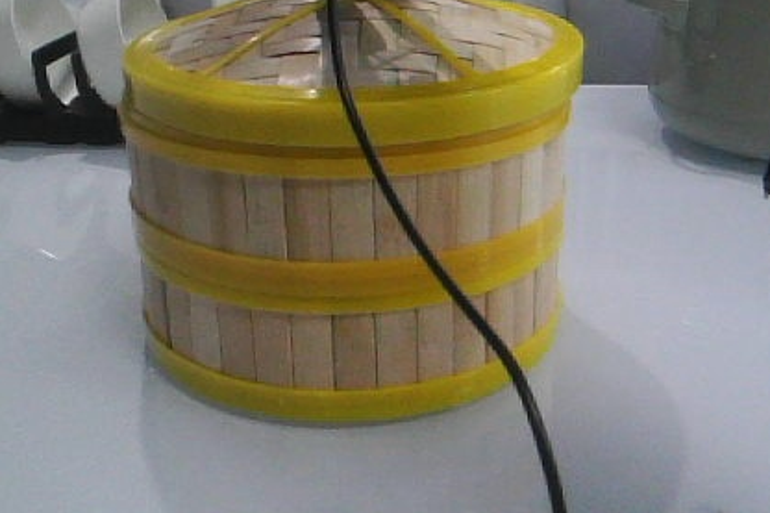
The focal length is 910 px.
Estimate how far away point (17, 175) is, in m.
0.723
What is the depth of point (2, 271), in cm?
55.6
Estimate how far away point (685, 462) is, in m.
0.382
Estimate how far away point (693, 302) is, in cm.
51.0
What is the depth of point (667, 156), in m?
0.746
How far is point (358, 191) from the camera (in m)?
0.361
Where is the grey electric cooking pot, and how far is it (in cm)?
(746, 23), 65.9 cm
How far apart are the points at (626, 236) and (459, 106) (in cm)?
27.9
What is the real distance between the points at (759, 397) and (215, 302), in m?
0.253
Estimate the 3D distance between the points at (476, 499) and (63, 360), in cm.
22.6
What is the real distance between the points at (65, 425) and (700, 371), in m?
0.299
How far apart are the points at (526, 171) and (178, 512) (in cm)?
20.0
